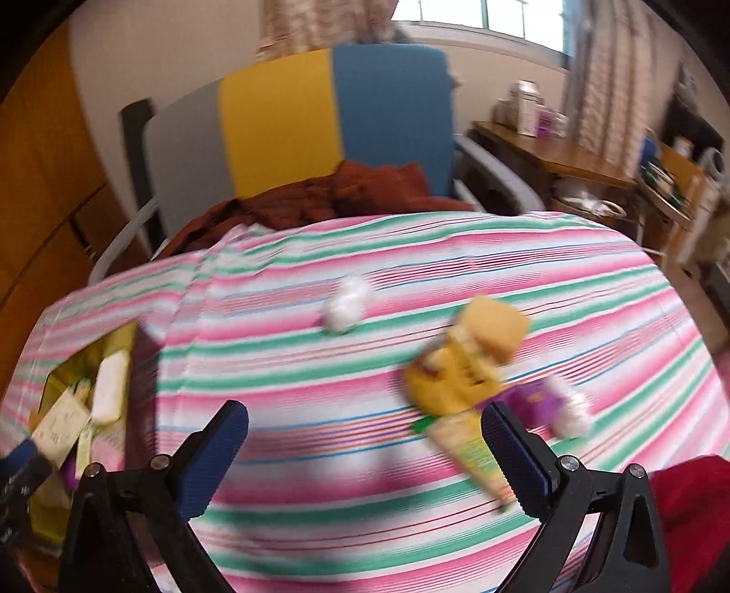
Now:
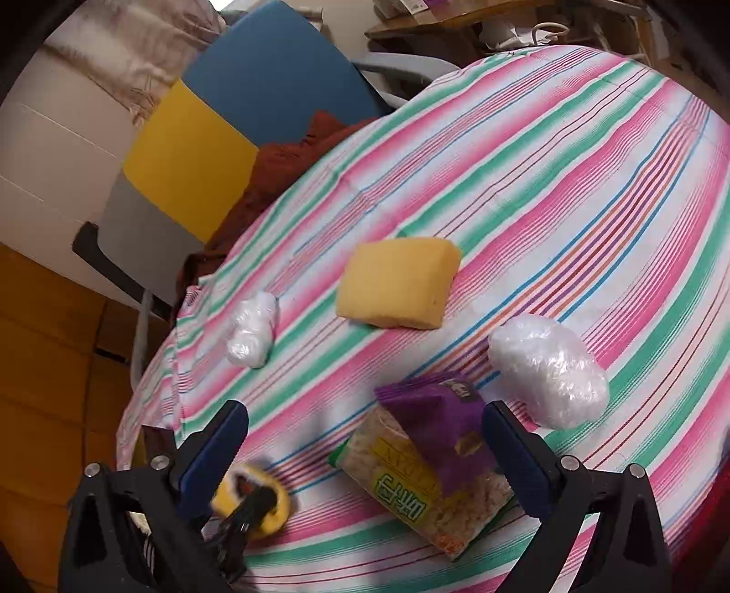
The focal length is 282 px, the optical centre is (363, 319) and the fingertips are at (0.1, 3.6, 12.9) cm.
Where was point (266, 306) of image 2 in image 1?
[371, 290]
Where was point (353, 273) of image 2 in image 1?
[476, 308]
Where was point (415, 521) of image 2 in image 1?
[488, 476]
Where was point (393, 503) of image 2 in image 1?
[474, 462]
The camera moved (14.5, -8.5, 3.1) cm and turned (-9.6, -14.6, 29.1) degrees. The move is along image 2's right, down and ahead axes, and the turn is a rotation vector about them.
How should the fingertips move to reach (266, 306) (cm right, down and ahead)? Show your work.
Match in image 1: (371, 290)
Lens distortion: small
Corrected for the turn = (371, 290) rotated by (9.6, 14.6, -29.1) degrees = (415, 222)
Shift in x = 415 - 266 = 149 px
Pixels from centre = 415 - 363 = 52 px
Depth = (focal length * move right - pixels from centre * move ahead) / shift = (282 * 14.5 - 52 * 3.1) / 149 = (4089 - 161.2) / 149 = 3927.8 / 149 = 26.4 cm
Right of the camera: about -9.5 cm
Down from the camera: about -1.3 cm
Offset = (right, down, depth) - fingertips = (-9.5, -1.3, 26.4) - (0.1, 3.6, 12.9) = (-9.6, -4.9, 13.5) cm
Between the fingers? no
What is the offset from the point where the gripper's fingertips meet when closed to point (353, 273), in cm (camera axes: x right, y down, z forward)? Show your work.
Match in image 1: (476, 308)
Lens distortion: small
Corrected for the turn = (476, 308) rotated by (9.6, 14.6, -29.1) degrees = (537, 172)
Shift in x = 537 - 353 = 184 px
Pixels from centre = 537 - 363 = 174 px
Depth = (focal length * move right - pixels from centre * move ahead) / shift = (282 * 14.5 - 174 * 3.1) / 184 = (4089 - 539.4) / 184 = 3549.6 / 184 = 19.3 cm
Right of the camera = (x - centre x) * depth / focal length = (353 - 363) * 19.3 / 282 = -0.7 cm
Down from the camera = (y - centre y) * depth / focal length = (273 - 319) * 19.3 / 282 = -3.1 cm
Offset = (right, down, depth) - fingertips = (-0.7, -3.1, 19.3) - (0.1, 3.6, 12.9) = (-0.8, -6.7, 6.4) cm
Between the fingers? no
